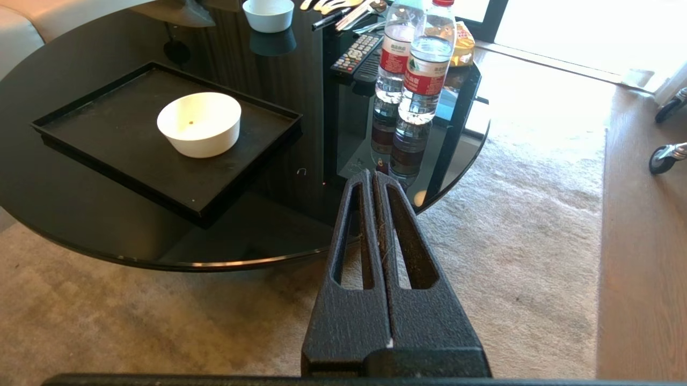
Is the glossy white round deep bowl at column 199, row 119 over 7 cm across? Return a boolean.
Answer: true
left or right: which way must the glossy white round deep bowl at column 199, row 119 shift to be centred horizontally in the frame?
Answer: right
